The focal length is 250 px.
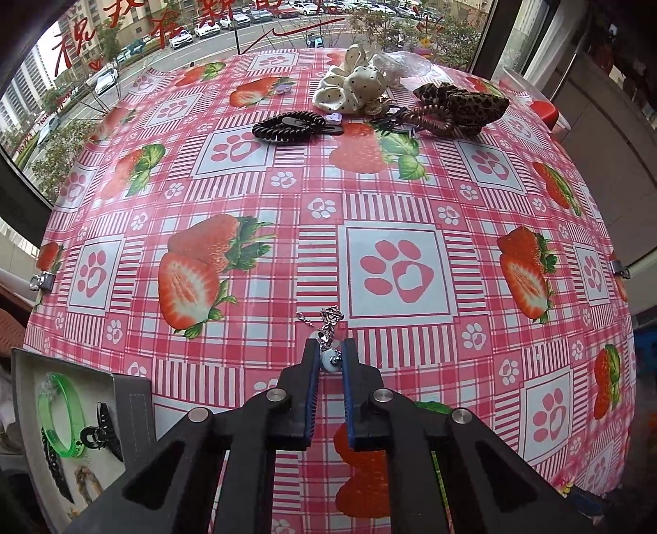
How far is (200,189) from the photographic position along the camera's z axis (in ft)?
0.597

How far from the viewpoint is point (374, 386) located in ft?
0.279

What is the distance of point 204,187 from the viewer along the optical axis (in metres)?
0.183

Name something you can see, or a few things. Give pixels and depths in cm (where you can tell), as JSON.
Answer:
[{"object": "strawberry tablecloth", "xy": [288, 197], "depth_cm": 17.9}, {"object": "silver earring", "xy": [327, 343], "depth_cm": 14.2}, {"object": "window", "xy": [123, 49]}]

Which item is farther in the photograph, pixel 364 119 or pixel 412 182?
pixel 364 119

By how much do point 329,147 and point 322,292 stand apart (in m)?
0.133

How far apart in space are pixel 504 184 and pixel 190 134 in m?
0.337

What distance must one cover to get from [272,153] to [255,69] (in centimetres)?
23.8

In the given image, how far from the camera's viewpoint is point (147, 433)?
105mm

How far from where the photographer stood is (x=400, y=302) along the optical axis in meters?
0.154

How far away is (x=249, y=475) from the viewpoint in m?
0.044

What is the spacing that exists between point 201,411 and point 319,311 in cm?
9.5

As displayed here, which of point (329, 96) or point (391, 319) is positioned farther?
point (329, 96)

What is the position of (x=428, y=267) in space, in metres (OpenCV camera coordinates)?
(0.066, -0.009, 0.163)

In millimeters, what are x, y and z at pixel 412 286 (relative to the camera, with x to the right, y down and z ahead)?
(52, 3, 158)

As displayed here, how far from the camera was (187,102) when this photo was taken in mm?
245

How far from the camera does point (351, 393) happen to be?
0.267 ft

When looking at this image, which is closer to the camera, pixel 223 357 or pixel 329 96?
pixel 223 357
